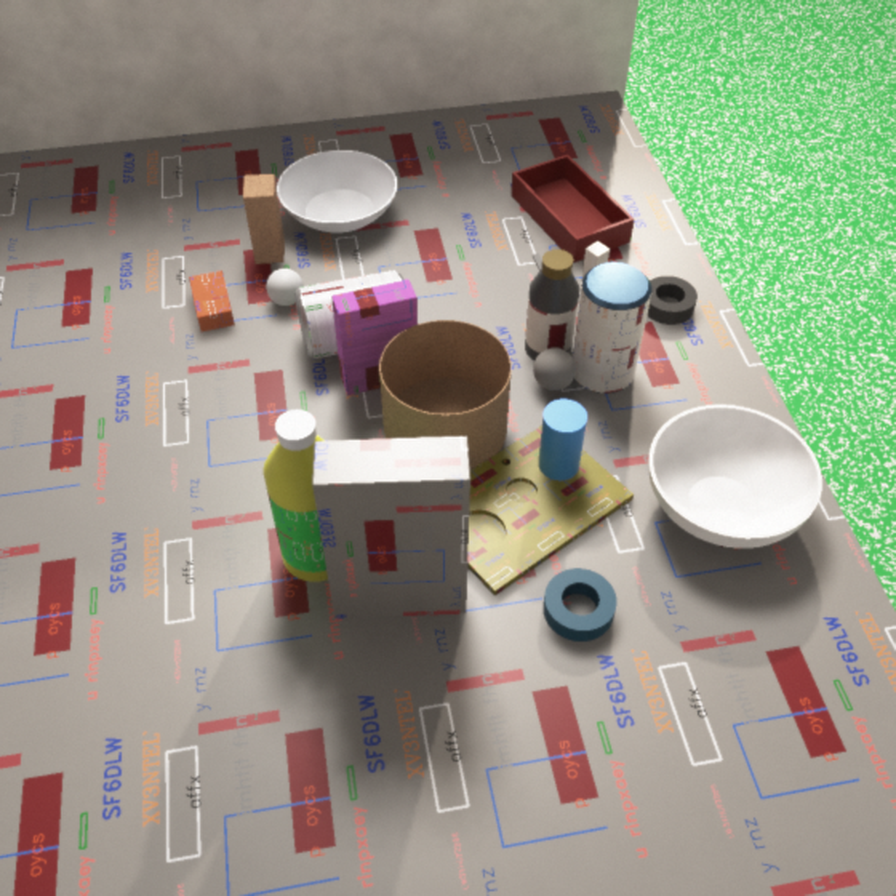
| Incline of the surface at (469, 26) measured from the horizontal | 90 deg |
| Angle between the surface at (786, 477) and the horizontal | 46 deg |
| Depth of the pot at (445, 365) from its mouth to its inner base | 7.9 cm |
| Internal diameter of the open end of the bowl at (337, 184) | 13.6 cm |
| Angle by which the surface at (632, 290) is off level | 0 deg |
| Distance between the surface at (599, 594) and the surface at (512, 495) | 13.7 cm |
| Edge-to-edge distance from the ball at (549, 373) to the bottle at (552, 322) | 0.6 cm |
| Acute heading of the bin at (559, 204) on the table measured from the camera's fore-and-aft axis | 28 deg |
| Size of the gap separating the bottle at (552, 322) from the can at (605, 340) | 0.6 cm |
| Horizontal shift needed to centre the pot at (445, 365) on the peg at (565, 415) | 12.0 cm |
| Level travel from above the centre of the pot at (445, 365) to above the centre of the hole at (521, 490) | 11.0 cm |
